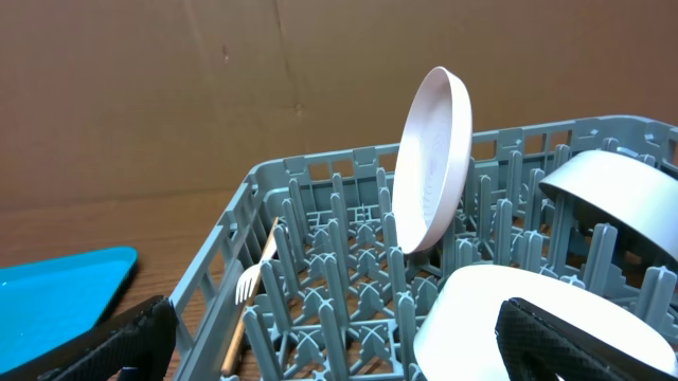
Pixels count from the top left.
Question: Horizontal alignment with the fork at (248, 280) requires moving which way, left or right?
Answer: Left.

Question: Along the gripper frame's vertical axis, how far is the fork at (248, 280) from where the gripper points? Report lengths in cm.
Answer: Down by 14.0cm.

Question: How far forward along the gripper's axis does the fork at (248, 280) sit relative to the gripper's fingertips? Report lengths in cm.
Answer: ~18.4cm.

